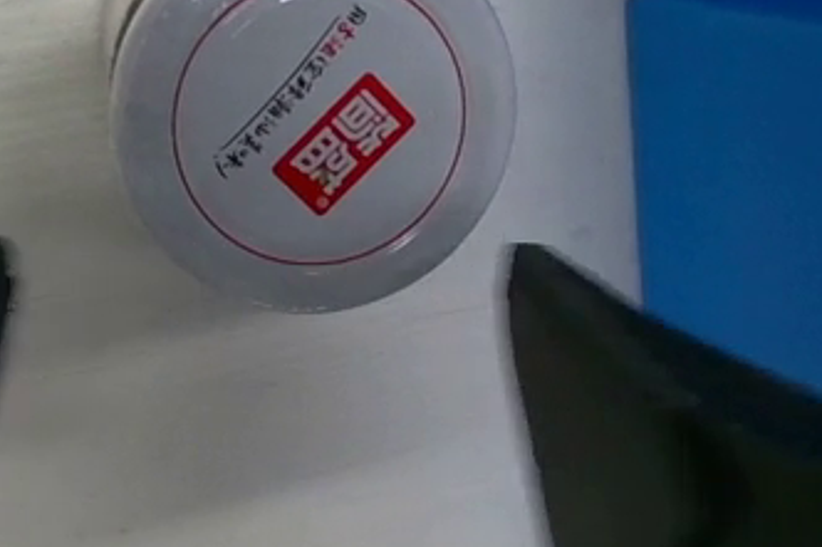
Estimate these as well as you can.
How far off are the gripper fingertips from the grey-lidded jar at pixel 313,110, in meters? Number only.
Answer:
0.03
